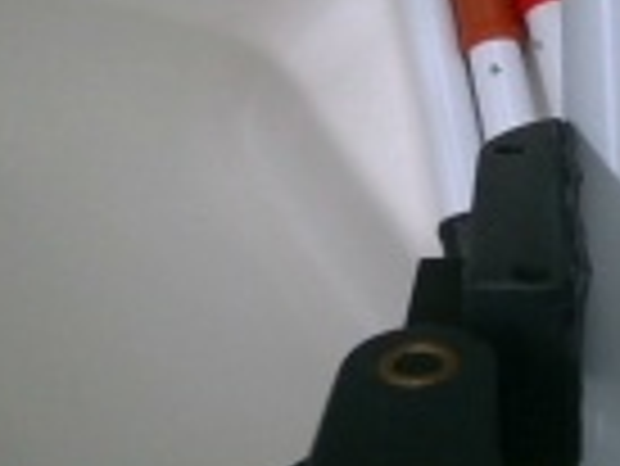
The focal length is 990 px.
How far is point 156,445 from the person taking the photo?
0.596ft

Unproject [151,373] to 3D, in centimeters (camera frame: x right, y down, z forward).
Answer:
(-2.8, 2.6, 19.9)

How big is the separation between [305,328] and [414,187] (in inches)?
1.89

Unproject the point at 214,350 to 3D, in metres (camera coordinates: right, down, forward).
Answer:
(-0.019, 0.025, 0.230)

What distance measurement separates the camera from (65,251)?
0.207 m

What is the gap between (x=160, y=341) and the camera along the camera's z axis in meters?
0.212

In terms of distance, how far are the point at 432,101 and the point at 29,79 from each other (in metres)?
0.097

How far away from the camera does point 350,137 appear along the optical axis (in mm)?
288

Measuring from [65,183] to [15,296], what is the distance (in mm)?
48

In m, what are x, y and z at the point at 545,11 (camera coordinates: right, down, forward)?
(0.062, -0.059, 0.252)

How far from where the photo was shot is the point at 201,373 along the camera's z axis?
0.710 feet

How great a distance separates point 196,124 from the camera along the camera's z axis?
27.7 centimetres

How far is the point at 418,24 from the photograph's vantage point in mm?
271

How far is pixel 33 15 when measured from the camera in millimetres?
235

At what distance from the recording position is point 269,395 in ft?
0.771

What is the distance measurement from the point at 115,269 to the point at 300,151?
0.086 m
